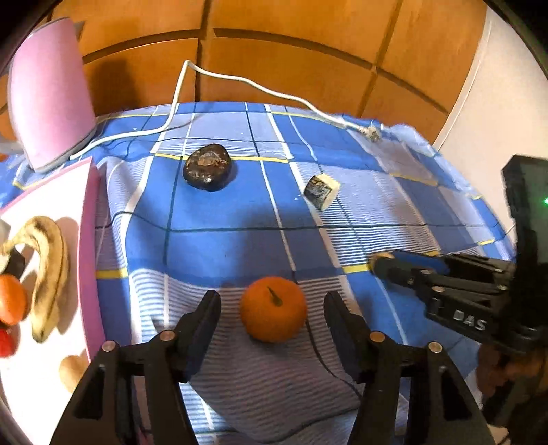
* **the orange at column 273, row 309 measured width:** 0.038 metres.
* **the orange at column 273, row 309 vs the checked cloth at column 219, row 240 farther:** The checked cloth.
